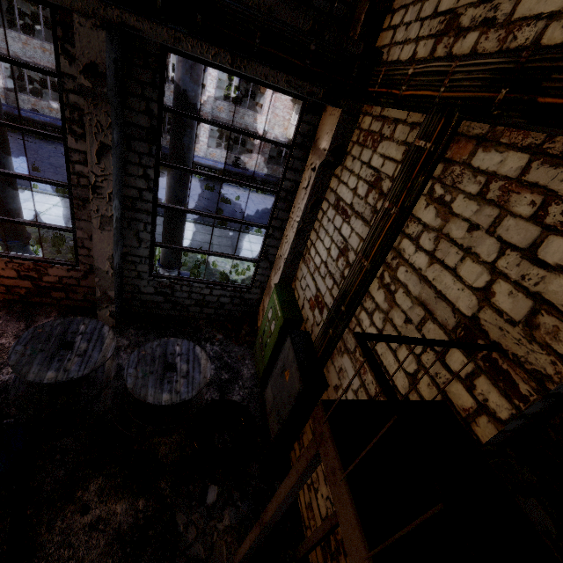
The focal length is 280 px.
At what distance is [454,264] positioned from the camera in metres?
3.01

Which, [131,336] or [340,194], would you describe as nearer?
[340,194]

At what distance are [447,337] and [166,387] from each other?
15.2ft

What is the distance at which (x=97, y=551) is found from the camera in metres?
4.22

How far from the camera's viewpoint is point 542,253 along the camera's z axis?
2.27 m

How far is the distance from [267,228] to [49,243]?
8.73 meters

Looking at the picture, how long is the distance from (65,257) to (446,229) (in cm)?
1179

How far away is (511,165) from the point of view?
2.59m

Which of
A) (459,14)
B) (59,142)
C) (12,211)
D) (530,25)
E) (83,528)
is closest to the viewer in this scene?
(530,25)

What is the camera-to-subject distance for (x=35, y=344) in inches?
199

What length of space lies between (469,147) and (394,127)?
1.60m

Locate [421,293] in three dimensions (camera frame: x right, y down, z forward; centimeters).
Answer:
(168, 14, 338)

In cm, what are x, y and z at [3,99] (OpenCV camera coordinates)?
(-1921, -1253, 1942)

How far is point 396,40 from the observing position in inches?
181

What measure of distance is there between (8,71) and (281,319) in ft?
124

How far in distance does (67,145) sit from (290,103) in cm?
2134

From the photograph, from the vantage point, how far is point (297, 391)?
5.09 m

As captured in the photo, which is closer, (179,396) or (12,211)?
(179,396)

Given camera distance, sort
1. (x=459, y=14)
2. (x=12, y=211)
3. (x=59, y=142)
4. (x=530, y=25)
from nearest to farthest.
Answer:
(x=530, y=25), (x=459, y=14), (x=12, y=211), (x=59, y=142)

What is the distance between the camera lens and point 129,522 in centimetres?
456

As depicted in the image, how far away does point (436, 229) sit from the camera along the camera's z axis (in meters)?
3.30

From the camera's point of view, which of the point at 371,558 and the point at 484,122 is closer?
the point at 371,558

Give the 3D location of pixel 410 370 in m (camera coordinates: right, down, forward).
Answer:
(1.55, 1.07, 3.38)
